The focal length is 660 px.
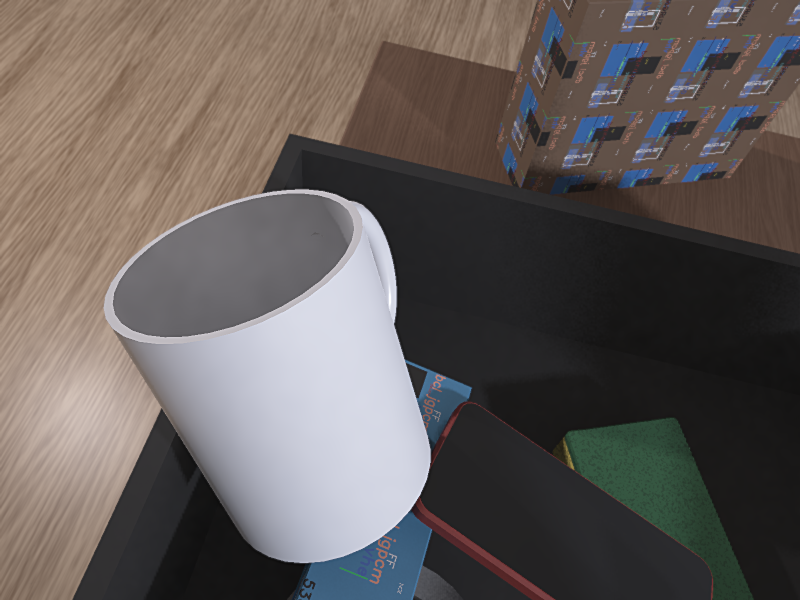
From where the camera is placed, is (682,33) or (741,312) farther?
(682,33)

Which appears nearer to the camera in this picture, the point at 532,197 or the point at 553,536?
the point at 553,536

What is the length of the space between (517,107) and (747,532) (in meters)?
0.322

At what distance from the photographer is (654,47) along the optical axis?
415 mm

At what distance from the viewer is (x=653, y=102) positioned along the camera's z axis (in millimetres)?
457

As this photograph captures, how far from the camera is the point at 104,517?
1008 mm

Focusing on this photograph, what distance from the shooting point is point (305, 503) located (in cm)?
23.0

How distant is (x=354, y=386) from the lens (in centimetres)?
21.7

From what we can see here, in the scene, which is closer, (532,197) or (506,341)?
(532,197)

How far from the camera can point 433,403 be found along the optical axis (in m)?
0.321

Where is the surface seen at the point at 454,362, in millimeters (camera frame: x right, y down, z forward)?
(35, 40, 426)

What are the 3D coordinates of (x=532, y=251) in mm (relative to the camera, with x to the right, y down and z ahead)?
(77, -28, 381)

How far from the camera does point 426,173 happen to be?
1.163ft

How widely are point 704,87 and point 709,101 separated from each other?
17 mm

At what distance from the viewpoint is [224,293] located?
273 millimetres

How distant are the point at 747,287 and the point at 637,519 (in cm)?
14.7

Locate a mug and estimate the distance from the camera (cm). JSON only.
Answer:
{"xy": [284, 378], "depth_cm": 19.9}

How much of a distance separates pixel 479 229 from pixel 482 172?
0.165m
